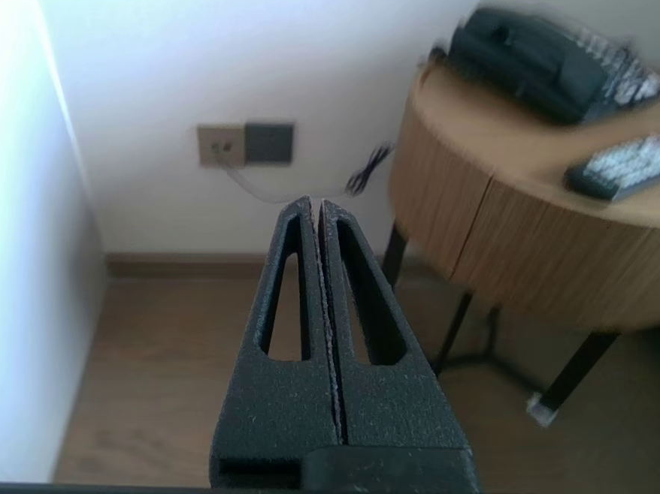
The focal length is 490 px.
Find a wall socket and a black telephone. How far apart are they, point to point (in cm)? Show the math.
Wall socket: pixel (219, 136), depth ≈ 91.4 cm
Black telephone: pixel (577, 76), depth ≈ 53.5 cm
Gap in the image plane ≈ 43.8 cm
Depth gap = 91.4 - 53.5 = 37.9 cm
Total distance = sqrt(gap in the image plane^2 + depth gap^2) = sqrt(43.8^2 + 37.9^2) = 57.9 cm
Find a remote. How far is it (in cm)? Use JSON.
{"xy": [644, 161], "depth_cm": 47.6}
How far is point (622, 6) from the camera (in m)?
0.755
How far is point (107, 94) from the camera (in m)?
0.860
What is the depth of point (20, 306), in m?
0.731
